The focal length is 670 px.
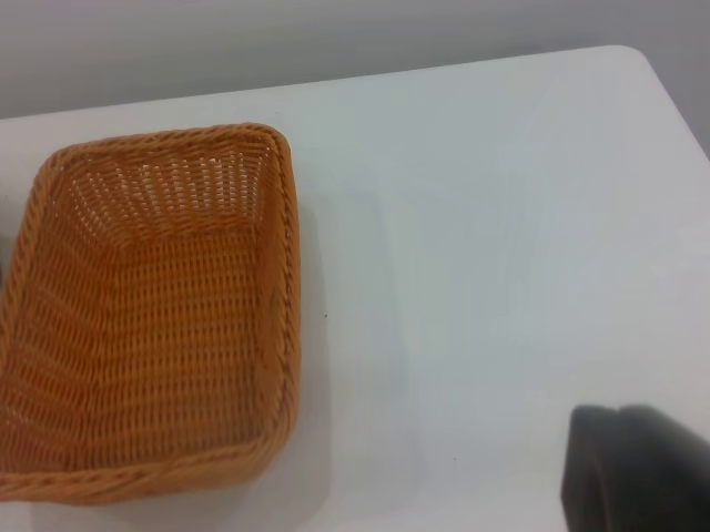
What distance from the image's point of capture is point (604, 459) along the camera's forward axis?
0.328ft

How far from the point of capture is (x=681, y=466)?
11.2 centimetres
